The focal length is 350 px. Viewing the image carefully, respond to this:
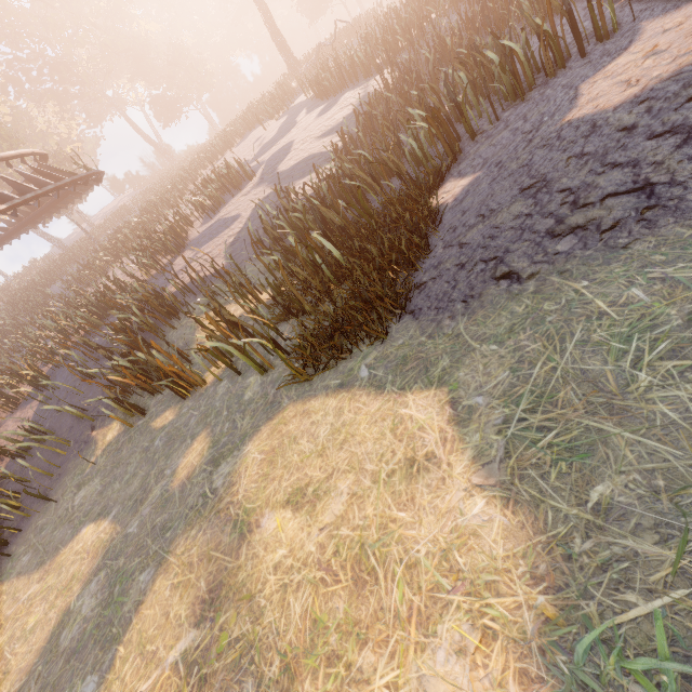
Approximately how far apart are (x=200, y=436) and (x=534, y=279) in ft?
16.9

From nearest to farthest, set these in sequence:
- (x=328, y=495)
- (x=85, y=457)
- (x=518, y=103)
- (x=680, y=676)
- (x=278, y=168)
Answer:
(x=680, y=676), (x=328, y=495), (x=518, y=103), (x=85, y=457), (x=278, y=168)

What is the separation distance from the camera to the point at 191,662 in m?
2.70

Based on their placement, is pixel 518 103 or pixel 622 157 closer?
pixel 622 157

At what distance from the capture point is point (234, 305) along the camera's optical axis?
908cm

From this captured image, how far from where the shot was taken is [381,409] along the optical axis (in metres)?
3.27

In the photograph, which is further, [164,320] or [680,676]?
[164,320]

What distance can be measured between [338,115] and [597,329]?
52.4ft

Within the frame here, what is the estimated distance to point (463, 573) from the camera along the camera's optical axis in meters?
1.93

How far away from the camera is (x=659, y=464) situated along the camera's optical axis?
171cm

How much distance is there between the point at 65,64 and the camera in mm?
42750

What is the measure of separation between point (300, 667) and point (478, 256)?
395 centimetres

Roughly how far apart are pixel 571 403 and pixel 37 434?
12919 mm

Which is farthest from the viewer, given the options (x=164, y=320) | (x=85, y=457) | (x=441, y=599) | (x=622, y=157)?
(x=164, y=320)

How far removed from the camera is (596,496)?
1781mm

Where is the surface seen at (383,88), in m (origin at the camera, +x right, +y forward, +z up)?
(1.43, 13.27, 9.89)

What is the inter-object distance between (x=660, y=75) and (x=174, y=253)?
1578cm

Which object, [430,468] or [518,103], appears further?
[518,103]

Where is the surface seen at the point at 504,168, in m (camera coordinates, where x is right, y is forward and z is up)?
(2.32, 5.07, 2.61)

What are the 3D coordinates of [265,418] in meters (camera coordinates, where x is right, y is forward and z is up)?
(-1.07, 4.59, -0.97)

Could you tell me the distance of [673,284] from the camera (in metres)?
2.28

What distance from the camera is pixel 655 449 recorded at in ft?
5.77

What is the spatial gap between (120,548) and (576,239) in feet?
21.6
